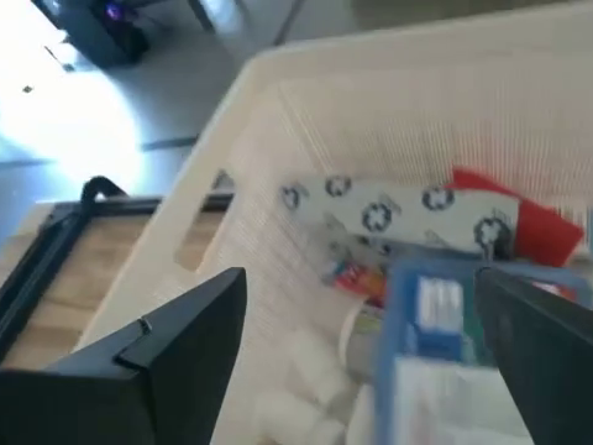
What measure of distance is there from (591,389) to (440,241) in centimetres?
22.5

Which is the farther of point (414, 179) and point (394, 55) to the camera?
point (414, 179)

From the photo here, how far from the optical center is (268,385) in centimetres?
35.8

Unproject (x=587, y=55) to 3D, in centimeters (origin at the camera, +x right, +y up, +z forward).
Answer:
(16.9, 9.8, 21.8)

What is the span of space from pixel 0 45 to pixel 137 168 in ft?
6.70

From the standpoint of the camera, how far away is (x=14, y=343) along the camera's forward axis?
1.954 feet

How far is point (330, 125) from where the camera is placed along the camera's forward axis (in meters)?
0.33

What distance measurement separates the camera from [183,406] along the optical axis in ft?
0.24

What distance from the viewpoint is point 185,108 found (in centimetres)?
278.1

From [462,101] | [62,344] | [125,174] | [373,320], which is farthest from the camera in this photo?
[125,174]

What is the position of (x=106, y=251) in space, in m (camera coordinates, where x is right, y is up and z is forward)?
(-0.284, -0.044, 0.636)

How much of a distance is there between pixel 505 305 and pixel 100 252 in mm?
650

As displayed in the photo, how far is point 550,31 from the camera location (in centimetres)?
22.3

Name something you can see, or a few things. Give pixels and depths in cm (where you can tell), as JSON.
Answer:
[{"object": "orange pack", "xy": [353, 281], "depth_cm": 38.7}, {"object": "blue packet", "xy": [436, 310]}, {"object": "red pack", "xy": [535, 231], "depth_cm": 27.2}, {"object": "white patterned pouch", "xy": [397, 214]}]

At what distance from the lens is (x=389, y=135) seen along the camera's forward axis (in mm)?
308

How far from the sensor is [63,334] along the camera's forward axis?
568mm

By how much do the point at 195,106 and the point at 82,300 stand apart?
234.7 centimetres

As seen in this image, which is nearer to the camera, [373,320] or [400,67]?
[400,67]
